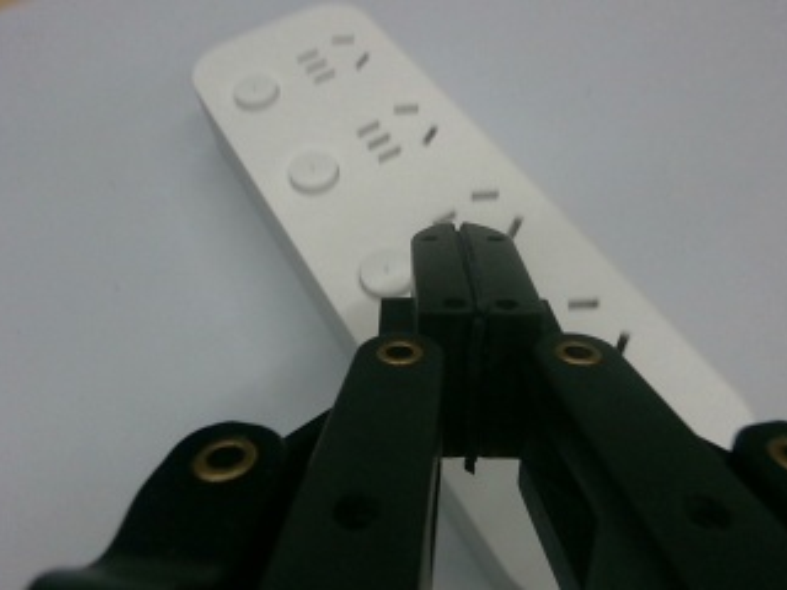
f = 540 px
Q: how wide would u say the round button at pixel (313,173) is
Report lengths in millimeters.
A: 14 mm
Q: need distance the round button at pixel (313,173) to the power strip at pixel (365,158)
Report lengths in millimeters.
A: 16 mm
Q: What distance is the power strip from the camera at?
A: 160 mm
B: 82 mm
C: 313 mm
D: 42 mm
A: A
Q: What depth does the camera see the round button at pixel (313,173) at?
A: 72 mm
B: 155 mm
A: B
